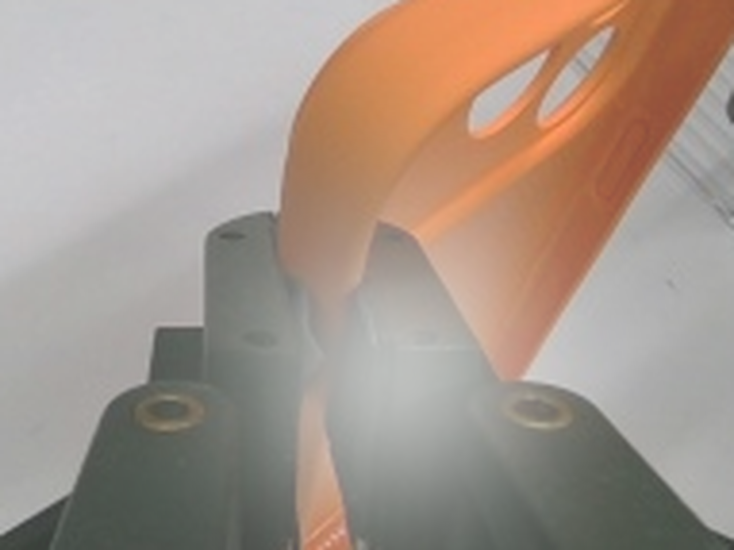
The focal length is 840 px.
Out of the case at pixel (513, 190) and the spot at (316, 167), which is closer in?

the spot at (316, 167)

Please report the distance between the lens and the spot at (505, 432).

71 millimetres

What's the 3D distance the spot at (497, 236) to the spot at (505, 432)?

76 millimetres

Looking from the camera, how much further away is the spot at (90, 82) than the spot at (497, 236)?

110 millimetres

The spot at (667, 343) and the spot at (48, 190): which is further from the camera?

the spot at (667, 343)

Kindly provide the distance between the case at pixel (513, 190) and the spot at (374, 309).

52 millimetres

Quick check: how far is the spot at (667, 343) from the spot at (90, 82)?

200 millimetres

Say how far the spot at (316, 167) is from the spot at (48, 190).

176 millimetres

